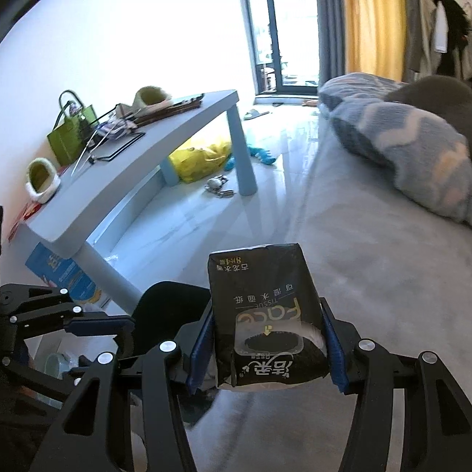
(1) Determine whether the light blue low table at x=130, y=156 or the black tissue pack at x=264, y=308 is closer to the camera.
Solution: black tissue pack
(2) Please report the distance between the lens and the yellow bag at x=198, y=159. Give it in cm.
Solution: 101.3
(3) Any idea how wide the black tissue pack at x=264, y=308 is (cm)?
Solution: 5.1
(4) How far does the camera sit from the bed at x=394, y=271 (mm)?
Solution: 166
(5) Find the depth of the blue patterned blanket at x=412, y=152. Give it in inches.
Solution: 6.7
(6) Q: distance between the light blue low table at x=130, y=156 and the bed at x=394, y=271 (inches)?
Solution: 19.3
